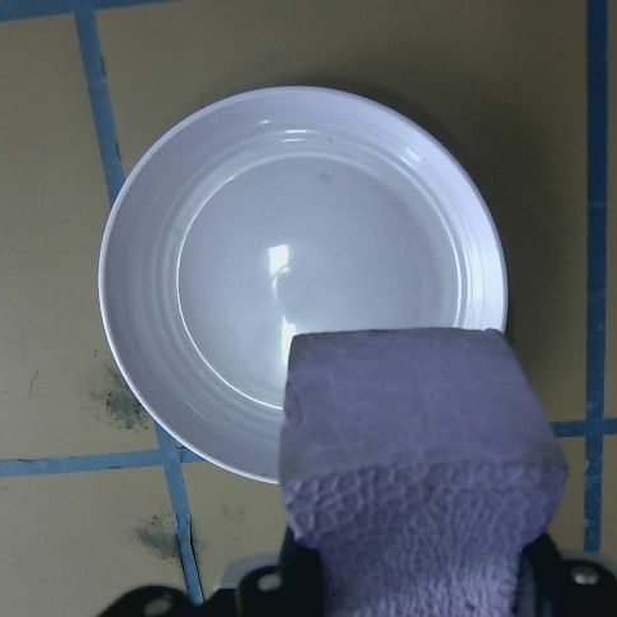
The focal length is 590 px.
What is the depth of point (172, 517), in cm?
35.3
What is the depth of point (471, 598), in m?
0.129
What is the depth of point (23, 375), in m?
0.333
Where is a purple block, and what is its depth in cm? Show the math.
Location: (420, 451)
Opposite edges: (279, 473), (567, 473)
Apparent size = 567 − 279 = 288 px
True size ≈ 5.7 cm
Distance from the camera = focal length × true size ÷ apparent size = 590 × 5.7 ÷ 288 = 11.7 cm
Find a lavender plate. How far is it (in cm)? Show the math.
Location: (241, 256)
Opposite edges: (121, 373), (449, 154)
Apparent size = √((449 − 121)² + (373 − 154)²) = 394 px
True size ≈ 19.2 cm
Distance from the camera = focal length × true size ÷ apparent size = 590 × 19.2 ÷ 394 = 28.8 cm
